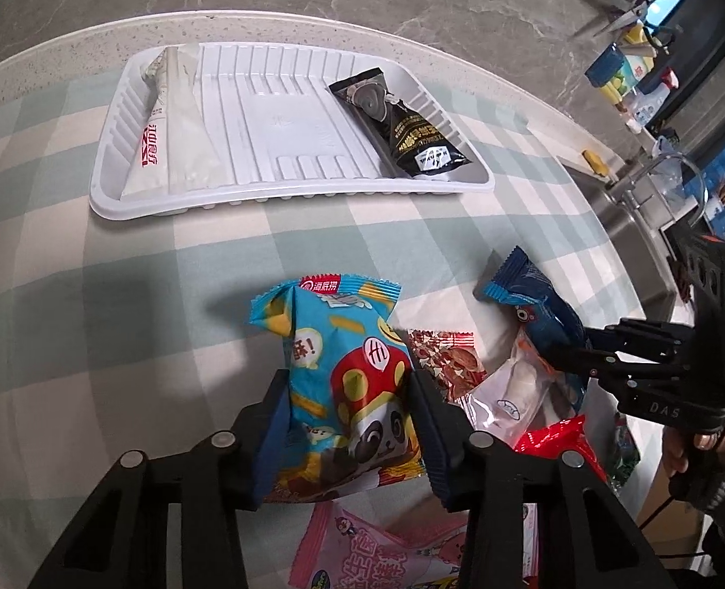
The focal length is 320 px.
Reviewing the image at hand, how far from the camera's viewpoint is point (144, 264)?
5.30 inches

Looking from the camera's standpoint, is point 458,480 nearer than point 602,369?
Yes

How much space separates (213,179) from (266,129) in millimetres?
88

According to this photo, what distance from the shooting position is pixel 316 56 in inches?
9.79

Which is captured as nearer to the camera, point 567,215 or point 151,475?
point 151,475

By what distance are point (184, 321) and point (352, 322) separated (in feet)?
0.271

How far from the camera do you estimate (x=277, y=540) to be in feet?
0.346

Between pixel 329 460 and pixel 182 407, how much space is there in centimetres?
7.2

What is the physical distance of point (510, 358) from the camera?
0.199 m

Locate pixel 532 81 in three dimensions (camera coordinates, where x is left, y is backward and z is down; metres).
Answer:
(-0.289, -0.396, -0.359)

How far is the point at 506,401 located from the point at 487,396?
16 millimetres

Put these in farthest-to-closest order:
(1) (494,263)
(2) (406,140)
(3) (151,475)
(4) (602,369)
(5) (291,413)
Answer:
(1) (494,263) → (2) (406,140) → (4) (602,369) → (5) (291,413) → (3) (151,475)

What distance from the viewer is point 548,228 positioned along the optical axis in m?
0.309

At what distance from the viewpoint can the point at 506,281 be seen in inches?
8.07

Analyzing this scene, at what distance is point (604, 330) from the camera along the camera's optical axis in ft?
0.625

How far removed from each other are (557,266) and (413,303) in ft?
0.636

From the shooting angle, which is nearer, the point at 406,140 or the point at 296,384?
the point at 296,384

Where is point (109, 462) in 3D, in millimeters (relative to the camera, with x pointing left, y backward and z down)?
(108, -91, 72)

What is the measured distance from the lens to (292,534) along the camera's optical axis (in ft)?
0.358

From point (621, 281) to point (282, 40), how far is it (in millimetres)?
531

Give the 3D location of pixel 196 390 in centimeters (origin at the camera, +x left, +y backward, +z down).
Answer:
(7.2, -12.2, 4.2)

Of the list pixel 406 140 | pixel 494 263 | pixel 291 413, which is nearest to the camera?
pixel 291 413

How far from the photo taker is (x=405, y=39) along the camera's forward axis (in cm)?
28.3
